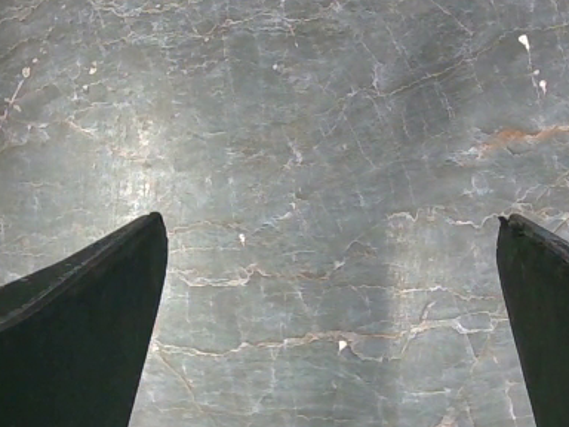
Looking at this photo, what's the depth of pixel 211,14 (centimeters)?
approx. 29.5 centimeters
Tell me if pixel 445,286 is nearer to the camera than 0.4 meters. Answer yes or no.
yes
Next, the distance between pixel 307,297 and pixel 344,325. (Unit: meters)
approx. 0.025 meters
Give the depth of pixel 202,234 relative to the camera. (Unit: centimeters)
approx. 31.8 centimeters
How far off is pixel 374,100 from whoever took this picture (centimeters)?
approx. 29.3 centimeters
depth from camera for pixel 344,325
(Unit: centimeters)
approx. 31.7 centimeters
